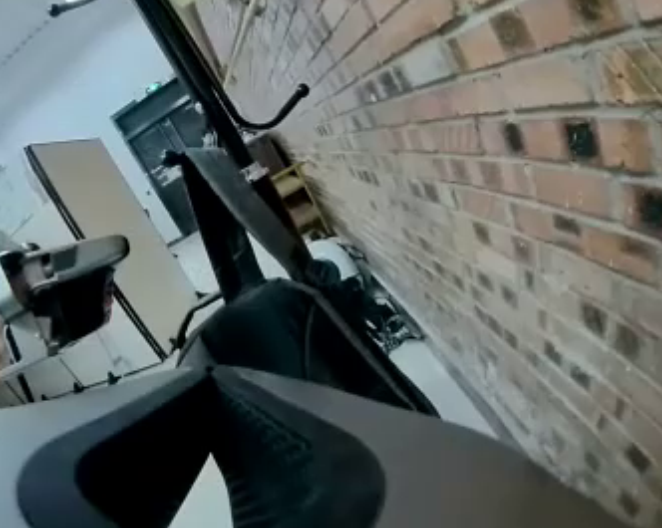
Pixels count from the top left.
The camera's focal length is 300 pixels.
Q1. how far past the spot at pixel [162, 18] is the spot at pixel [162, 98], depth-wise
Answer in a sentence.
A1. The front-to-back separation from the spot at pixel [162, 18] back to the spot at pixel [162, 98] is 415.9 centimeters.

Q2. Which is closer to the camera if you compare the spot at pixel [54, 309] and the rack at pixel [158, 18]? Answer in a sentence.
A2. Depth-wise, of the spot at pixel [54, 309] and the rack at pixel [158, 18], the nearer is the spot at pixel [54, 309].

Q3. Find the backpack. Give the pixel, then the depth in cm.
A3. [288, 313], 42.5 centimeters

Q4. please estimate depth for the spot at pixel [152, 80]
Answer in a sentence.
A4. From where the picture was taken, the spot at pixel [152, 80] is about 415.3 centimeters away.

